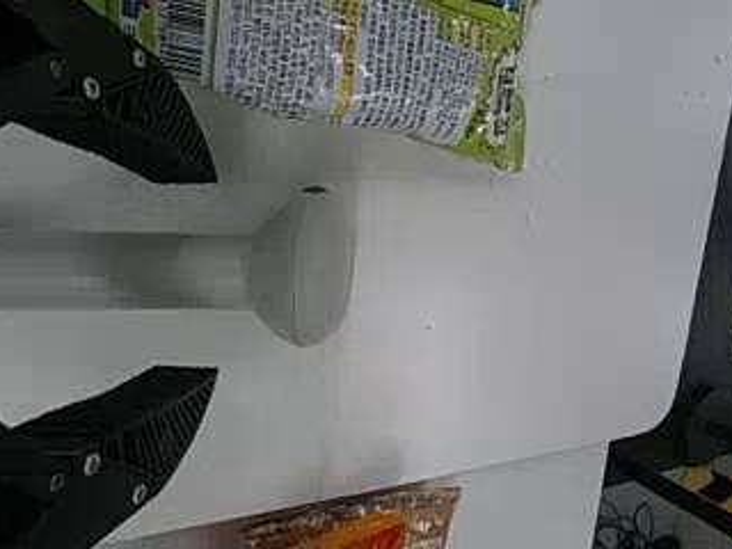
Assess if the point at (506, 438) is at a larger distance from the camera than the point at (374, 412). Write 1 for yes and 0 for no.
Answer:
1
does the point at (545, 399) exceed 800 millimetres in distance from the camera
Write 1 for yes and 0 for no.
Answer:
0
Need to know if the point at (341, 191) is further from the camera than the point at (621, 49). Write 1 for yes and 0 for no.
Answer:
0
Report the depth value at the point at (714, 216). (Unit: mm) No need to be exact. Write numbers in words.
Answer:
One thousand seven hundred five millimetres
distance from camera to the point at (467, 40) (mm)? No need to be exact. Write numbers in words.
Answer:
Two hundred thirty-three millimetres
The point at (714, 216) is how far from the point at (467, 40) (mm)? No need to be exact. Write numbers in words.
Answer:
One thousand eight hundred ninety millimetres
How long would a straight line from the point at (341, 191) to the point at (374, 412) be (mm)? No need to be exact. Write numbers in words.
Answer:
One hundred thirty-eight millimetres
